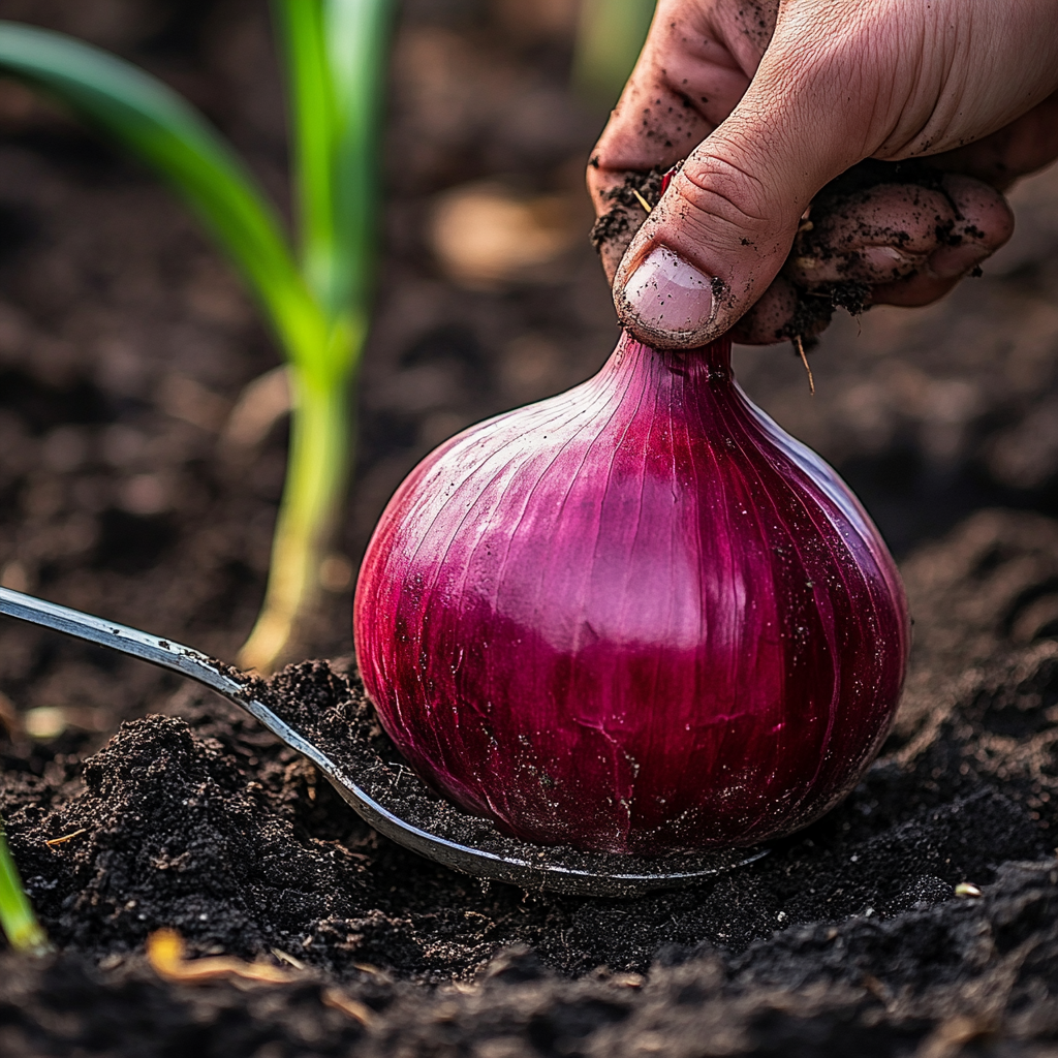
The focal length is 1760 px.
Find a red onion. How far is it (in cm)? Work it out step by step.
Position in the image: (633, 615)
Opposite edges: (363, 581), (905, 653)
Size in the image = sqrt((905 - 363)**2 + (653 - 581)**2) = 547 px
Physical size ~ 8.5 cm
Depth = focal length * physical size / size in the image = 1760 * 8.5 / 547 = 27.3 cm
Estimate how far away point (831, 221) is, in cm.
29.9
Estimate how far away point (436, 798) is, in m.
0.293
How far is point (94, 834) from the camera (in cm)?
27.2
